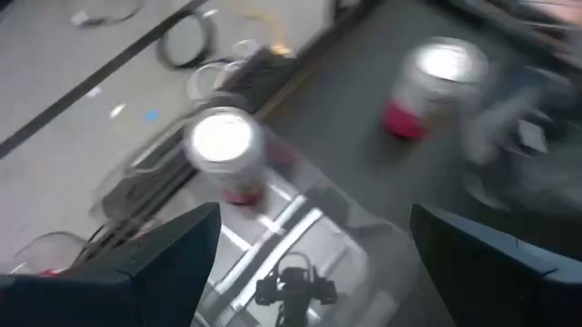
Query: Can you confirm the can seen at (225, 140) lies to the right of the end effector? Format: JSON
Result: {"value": false}
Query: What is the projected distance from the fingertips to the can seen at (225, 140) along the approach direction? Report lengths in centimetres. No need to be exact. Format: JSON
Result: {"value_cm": 15}
